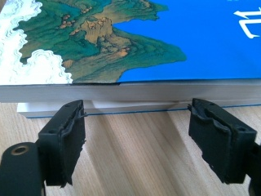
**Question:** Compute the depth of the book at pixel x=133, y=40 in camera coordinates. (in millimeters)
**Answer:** 83

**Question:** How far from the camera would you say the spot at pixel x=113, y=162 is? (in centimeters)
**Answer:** 11.0

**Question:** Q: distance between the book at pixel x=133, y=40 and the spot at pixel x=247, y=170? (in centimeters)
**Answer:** 6.9

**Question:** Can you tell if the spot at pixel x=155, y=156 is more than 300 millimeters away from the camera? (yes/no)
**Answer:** no

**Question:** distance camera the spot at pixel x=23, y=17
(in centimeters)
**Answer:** 8.5

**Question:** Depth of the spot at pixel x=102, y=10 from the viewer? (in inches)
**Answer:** 3.6

